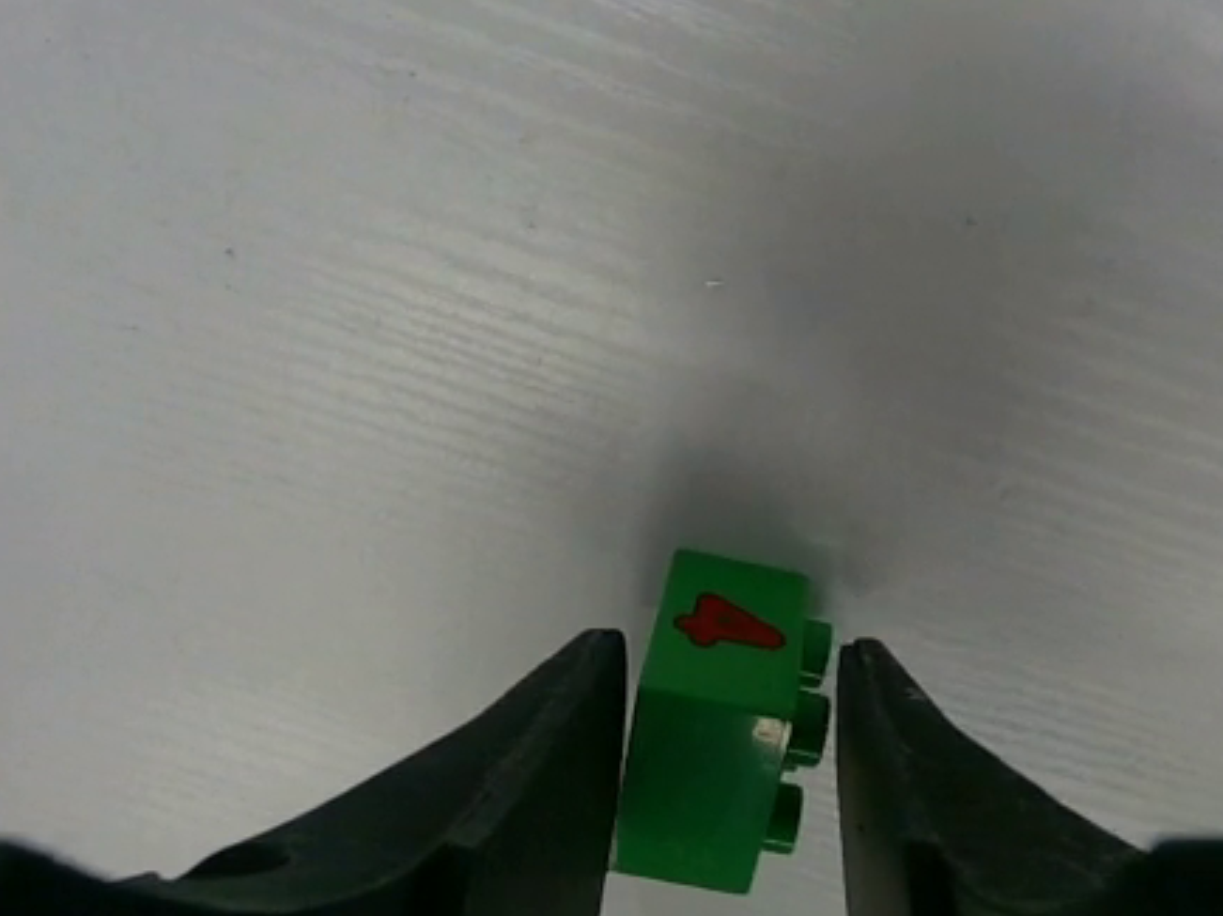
width (the small green lego at (719, 756)) ... 2.4 centimeters.
the small green lego at (719, 756) depth (from camera) ... 13.3 centimeters.
the small green lego at (719, 756) end-to-end length ... 4.2 centimeters.
